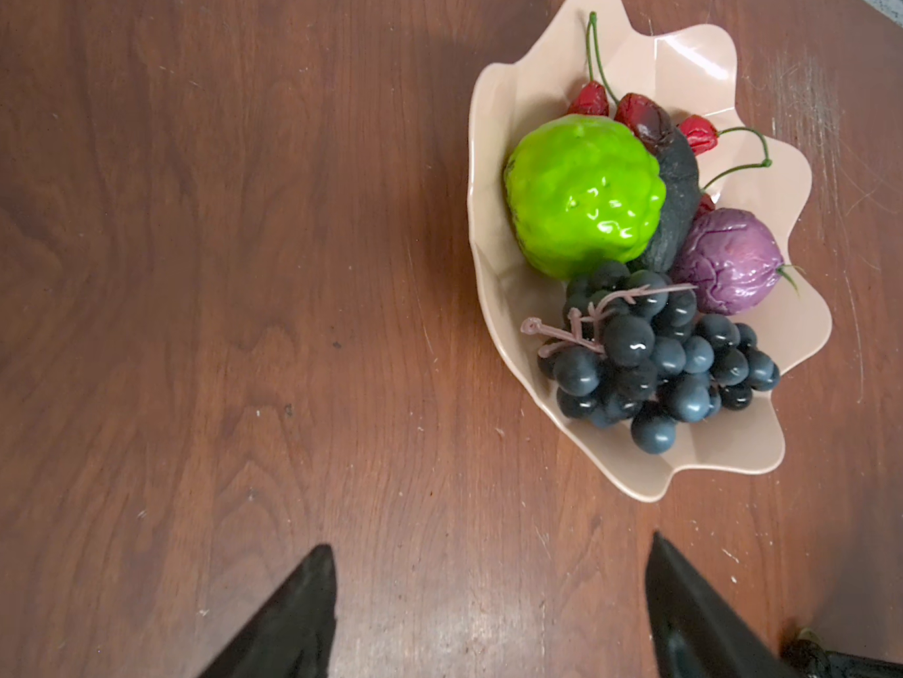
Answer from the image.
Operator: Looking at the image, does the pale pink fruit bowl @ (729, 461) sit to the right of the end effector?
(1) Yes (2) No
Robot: (1) Yes
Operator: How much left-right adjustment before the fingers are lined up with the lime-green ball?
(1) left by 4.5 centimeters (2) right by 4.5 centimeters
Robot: (2) right by 4.5 centimeters
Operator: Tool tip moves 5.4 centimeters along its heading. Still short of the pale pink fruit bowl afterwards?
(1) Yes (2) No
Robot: (1) Yes
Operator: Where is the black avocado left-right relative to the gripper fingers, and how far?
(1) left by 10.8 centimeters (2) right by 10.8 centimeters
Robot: (2) right by 10.8 centimeters
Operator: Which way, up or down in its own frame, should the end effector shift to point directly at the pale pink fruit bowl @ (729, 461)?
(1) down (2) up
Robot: (1) down
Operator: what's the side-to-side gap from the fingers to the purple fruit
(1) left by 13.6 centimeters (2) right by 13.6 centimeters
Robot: (2) right by 13.6 centimeters
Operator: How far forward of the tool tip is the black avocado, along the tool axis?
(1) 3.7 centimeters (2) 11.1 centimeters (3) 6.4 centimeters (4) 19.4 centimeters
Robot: (4) 19.4 centimeters
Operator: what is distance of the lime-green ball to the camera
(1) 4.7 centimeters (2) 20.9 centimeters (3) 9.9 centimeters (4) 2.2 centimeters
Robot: (2) 20.9 centimeters
